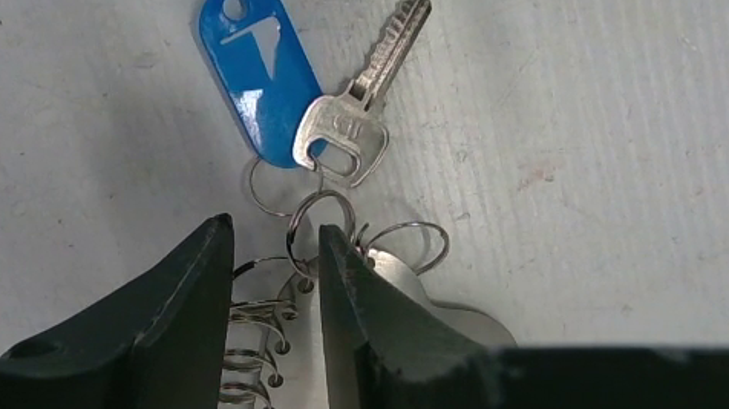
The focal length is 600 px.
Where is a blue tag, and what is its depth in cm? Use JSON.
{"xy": [250, 37], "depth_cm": 15.2}
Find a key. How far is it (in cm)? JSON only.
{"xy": [345, 120], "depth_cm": 15.9}
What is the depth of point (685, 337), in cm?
18.7
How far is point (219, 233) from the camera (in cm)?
13.5
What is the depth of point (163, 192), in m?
0.159
